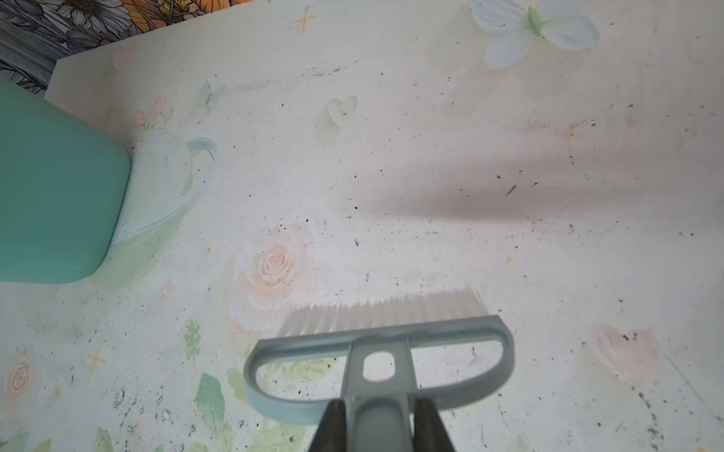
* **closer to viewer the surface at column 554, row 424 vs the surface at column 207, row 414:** The surface at column 554, row 424
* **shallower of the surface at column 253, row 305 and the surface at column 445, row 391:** The surface at column 445, row 391
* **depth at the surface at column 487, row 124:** 0.288 metres
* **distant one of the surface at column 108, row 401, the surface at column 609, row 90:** The surface at column 108, row 401
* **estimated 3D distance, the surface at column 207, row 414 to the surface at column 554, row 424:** 0.289 metres
